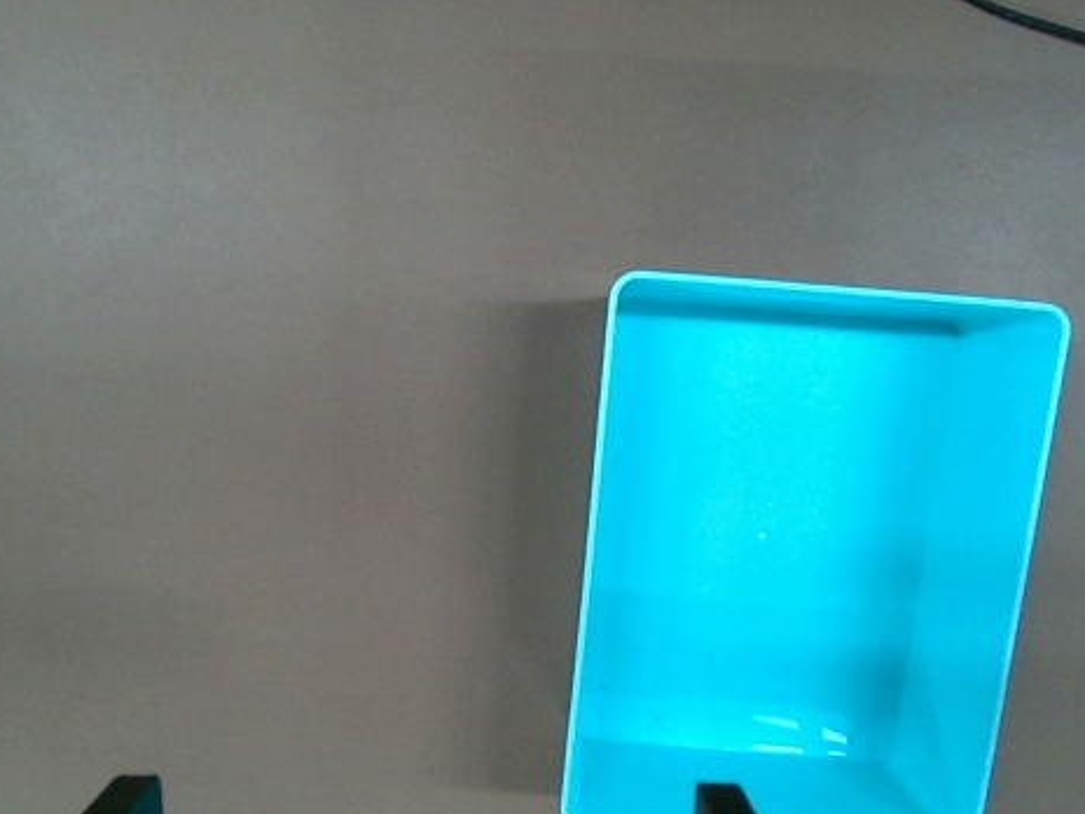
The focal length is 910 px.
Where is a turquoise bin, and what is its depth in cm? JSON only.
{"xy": [821, 454], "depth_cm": 55.3}
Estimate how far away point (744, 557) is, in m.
0.566
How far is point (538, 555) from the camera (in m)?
0.569
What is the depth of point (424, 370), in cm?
55.4
